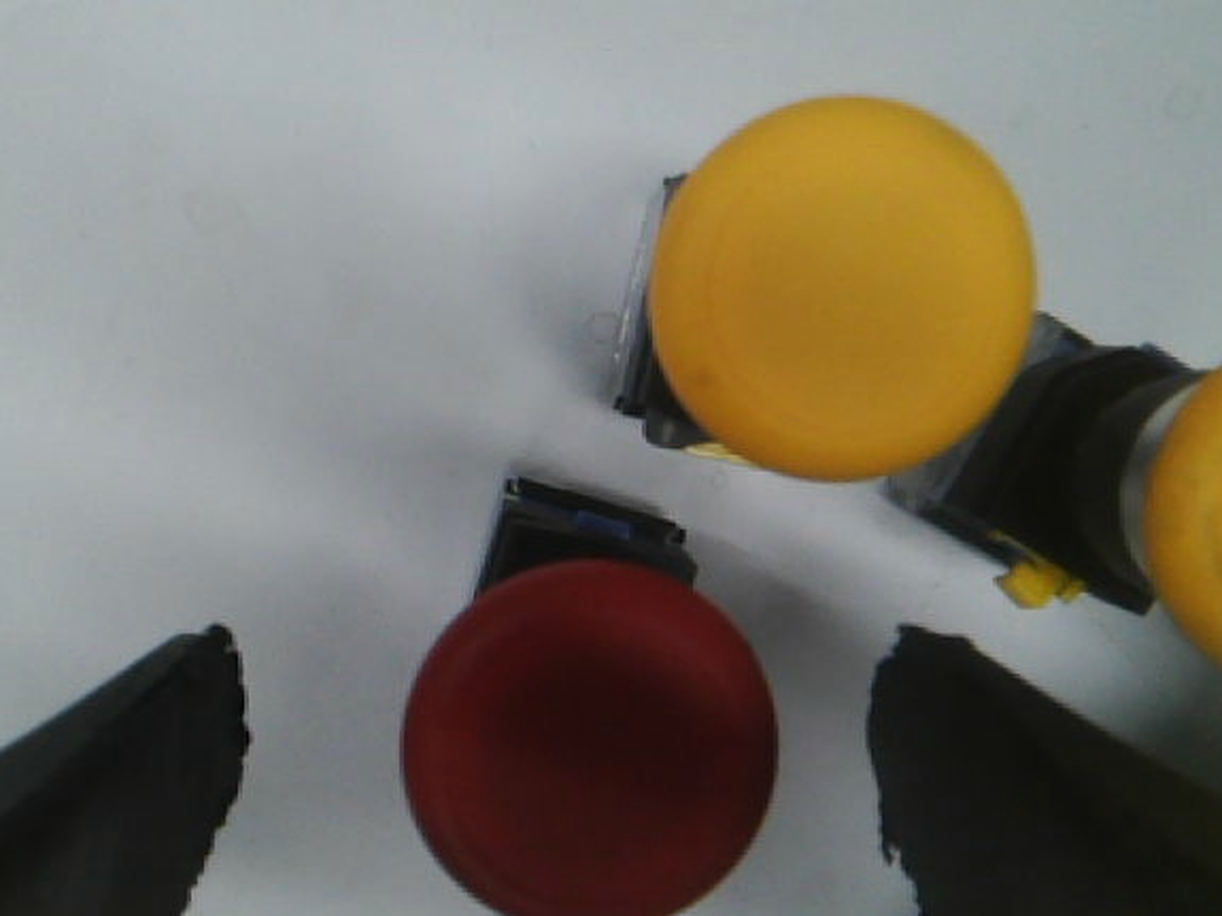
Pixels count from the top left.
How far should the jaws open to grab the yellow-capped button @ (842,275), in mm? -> 38
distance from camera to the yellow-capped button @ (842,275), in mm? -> 102
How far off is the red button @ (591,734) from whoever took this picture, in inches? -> 4.1
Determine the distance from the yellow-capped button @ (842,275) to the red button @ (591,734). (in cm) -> 5.2
